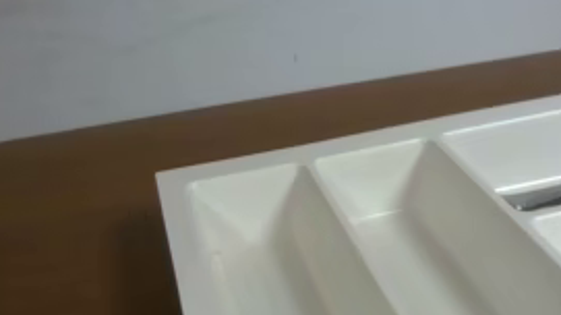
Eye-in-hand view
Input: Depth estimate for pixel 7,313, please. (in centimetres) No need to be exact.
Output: 39 cm.
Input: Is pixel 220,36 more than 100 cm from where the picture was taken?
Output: No.
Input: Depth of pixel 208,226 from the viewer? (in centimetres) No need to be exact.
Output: 41 cm.
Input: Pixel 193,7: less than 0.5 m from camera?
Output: No.
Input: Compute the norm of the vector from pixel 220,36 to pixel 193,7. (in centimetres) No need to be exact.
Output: 3 cm.
